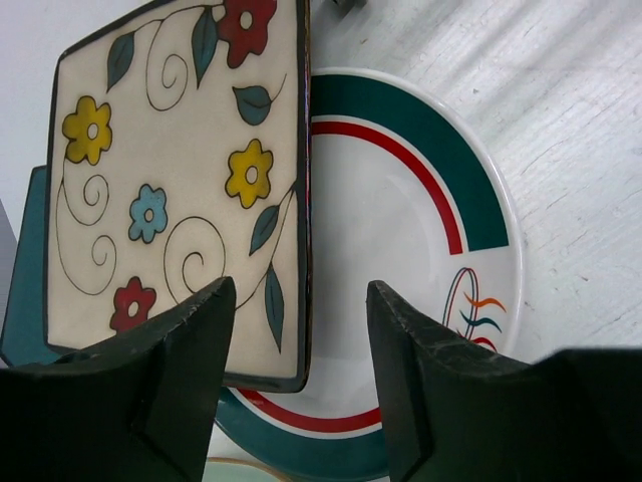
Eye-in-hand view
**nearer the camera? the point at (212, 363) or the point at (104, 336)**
The point at (212, 363)

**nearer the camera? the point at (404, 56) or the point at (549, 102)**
The point at (549, 102)

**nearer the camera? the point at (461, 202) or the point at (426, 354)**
The point at (426, 354)

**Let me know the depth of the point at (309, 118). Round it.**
18 centimetres

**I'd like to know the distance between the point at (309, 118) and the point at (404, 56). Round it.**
7 centimetres

